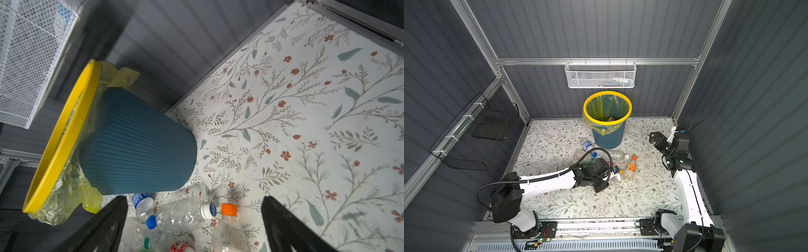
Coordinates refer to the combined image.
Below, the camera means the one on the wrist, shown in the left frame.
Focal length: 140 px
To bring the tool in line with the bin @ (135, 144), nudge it left.
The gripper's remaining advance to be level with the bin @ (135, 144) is 16.3 cm.
